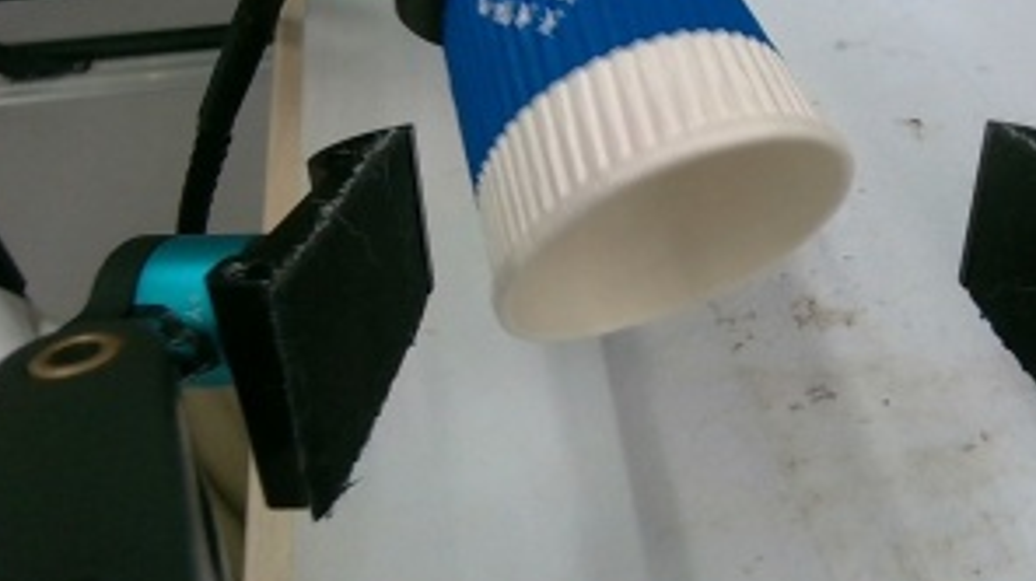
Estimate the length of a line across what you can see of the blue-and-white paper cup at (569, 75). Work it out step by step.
True size: about 5.6 cm
Edge pixels: (457, 98), (763, 37)
Size in the image = sqrt((763 - 457)^2 + (98 - 37)^2) = 312 px
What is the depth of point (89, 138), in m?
1.319
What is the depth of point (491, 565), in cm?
20.8
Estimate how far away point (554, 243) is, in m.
0.119
